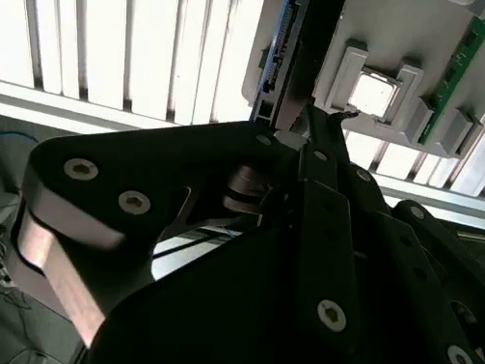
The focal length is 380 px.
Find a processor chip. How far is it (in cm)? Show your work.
Pixel: (374, 93)
Edge pixels: (355, 86), (389, 102)
Size in pixels = sqrt((389 - 355)**2 + (102 - 86)**2) = 38 px
Actual size ~ 3.1 cm
Depth = focal length * actual size / size in pixels = 380 * 3.1 / 38 = 31.0 cm
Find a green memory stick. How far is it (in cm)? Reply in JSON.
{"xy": [468, 58], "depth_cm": 27.6}
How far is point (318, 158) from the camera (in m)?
0.118
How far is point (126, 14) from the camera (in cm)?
30.0
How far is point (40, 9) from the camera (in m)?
0.299
